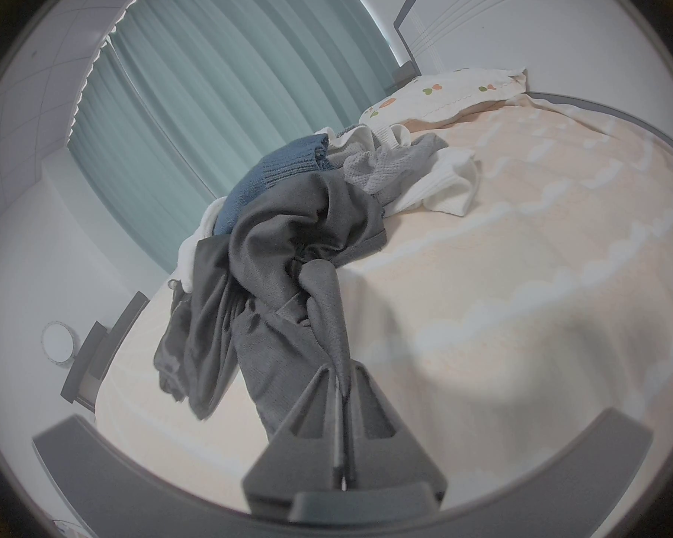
Measured from the camera, the spot at pixel x=227, y=210 is 21.3 cm away.
In this image, the depth of the spot at pixel x=365, y=419 is roughly 5.4 cm.
Measured from the camera, the farther of the spot at pixel x=497, y=315 and the spot at pixel x=481, y=230 is the spot at pixel x=481, y=230.
The spot at pixel x=460, y=414 sits 6.2 cm from the camera.
Relative to the camera, the spot at pixel x=402, y=316 sits at a depth of 11.5 cm.
